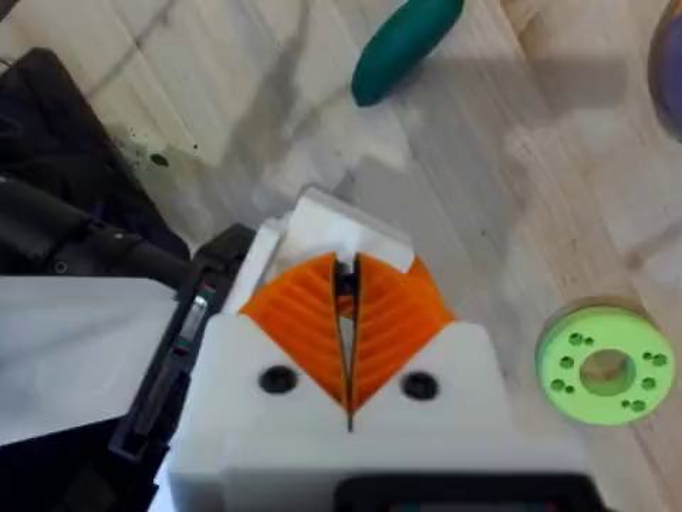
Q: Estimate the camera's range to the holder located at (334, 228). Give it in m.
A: 0.216 metres
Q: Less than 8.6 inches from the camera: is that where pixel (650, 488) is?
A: no
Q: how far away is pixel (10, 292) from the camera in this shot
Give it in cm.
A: 15.9 centimetres
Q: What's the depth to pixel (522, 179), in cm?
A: 36.1 centimetres
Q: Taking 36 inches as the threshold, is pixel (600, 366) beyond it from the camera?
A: no
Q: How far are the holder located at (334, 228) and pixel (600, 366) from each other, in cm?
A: 27.8 centimetres
